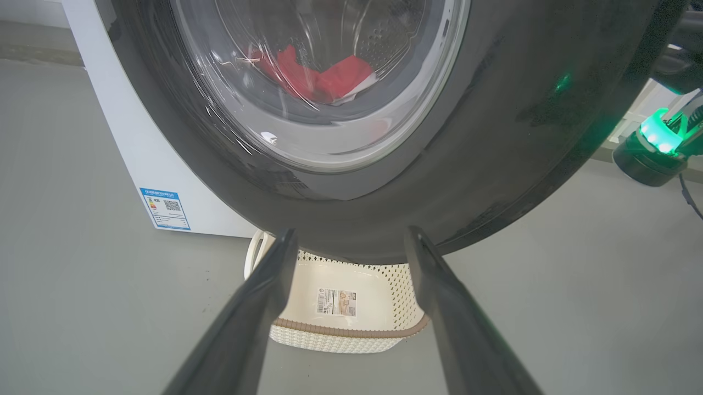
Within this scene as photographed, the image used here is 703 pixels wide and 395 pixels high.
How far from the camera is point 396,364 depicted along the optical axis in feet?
1.49

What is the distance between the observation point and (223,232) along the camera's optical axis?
1.814 feet

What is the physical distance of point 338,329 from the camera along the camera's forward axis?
0.34 metres

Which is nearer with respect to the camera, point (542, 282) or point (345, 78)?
point (345, 78)

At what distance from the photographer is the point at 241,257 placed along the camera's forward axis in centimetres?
55.0

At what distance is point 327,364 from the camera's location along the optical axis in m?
0.43

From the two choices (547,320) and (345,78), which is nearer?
(345,78)

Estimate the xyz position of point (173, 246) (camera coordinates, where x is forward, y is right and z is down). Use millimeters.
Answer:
(541, -366, 111)

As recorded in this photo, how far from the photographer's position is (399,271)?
0.52 meters

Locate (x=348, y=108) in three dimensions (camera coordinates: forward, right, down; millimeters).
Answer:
(412, -4, -129)

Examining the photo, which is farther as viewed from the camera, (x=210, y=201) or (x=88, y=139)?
(x=88, y=139)

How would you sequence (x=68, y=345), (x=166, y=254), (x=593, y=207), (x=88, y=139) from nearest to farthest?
(x=68, y=345) → (x=166, y=254) → (x=88, y=139) → (x=593, y=207)

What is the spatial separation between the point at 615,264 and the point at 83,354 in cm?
121.1

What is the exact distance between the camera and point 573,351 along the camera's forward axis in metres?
0.52

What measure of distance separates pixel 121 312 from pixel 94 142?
53.7 cm

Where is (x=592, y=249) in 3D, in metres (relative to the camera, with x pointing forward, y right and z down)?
(0.761, 0.710, 0.168)

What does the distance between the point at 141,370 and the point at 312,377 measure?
0.834 feet

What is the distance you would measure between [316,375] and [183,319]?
0.24 m

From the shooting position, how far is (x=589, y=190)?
99.7 centimetres

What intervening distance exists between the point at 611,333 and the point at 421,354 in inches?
18.33

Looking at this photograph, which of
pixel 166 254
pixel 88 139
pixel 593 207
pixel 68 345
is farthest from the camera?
pixel 593 207

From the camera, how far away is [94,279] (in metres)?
0.46

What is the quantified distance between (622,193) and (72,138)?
1881mm
